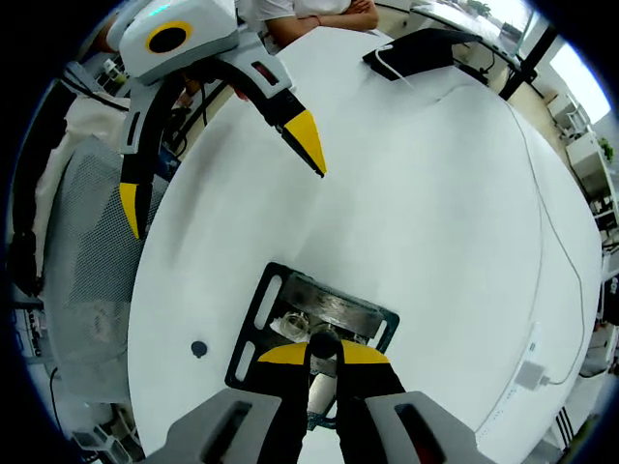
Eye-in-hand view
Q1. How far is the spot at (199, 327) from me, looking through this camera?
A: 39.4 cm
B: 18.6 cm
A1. B

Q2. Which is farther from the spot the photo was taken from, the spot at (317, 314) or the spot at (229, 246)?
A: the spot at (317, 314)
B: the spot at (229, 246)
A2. B

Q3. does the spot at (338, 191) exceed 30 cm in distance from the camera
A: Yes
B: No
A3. B

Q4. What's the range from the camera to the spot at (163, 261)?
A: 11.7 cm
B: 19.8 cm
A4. B

